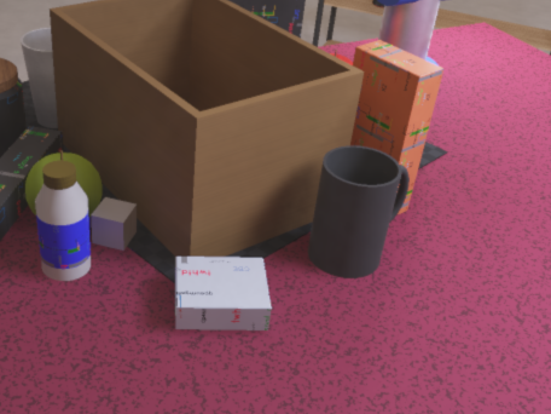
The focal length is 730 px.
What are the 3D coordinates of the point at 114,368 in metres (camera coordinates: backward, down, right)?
(-0.612, 0.137, -0.137)

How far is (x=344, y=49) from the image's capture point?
4.078 ft

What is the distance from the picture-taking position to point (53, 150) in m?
0.83

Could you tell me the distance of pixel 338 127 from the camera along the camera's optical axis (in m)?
0.76

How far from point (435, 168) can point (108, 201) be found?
423mm

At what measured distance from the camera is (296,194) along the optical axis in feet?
2.54

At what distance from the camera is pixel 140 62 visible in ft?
3.02

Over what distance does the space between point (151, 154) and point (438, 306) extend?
0.32 metres

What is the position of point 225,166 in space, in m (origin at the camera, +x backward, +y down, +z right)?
(-0.684, -0.038, -0.047)

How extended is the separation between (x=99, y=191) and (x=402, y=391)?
0.35 metres

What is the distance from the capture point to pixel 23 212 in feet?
2.55

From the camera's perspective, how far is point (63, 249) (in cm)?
67.4

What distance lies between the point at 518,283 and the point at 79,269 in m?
0.44

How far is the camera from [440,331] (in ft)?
2.30

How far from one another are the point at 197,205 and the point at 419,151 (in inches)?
10.40

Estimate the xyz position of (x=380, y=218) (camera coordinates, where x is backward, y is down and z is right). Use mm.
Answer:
(-714, 11, 98)

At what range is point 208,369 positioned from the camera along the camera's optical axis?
2.048 ft

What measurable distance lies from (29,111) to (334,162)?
1.478 ft
